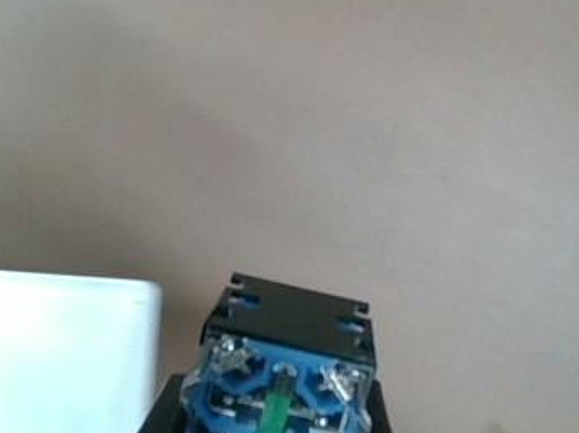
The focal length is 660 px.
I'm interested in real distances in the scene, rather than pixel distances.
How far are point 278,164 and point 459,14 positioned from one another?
182 millimetres

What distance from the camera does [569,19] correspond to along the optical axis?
48.2 cm

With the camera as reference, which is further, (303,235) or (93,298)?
(303,235)

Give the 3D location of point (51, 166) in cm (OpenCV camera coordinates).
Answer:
(-18.8, -4.0, 52.7)

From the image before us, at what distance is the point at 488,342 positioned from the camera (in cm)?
48.3

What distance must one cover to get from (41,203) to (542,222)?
0.39 m

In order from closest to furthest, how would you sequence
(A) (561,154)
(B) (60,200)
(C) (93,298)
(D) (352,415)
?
(D) (352,415) < (C) (93,298) < (A) (561,154) < (B) (60,200)

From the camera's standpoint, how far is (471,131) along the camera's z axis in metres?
0.49

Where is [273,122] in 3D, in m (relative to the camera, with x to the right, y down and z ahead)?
(-0.012, -0.073, 0.507)

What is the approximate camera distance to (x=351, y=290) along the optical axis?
49.7cm

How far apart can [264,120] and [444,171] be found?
143 millimetres

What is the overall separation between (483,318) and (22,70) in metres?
0.41

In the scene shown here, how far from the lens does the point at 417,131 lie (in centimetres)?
49.4

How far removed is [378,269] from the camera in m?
0.49

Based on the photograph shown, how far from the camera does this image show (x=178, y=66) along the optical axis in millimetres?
517

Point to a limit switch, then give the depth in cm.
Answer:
(275,418), 12.8 cm

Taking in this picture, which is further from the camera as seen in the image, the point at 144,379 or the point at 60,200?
the point at 60,200

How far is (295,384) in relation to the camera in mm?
129
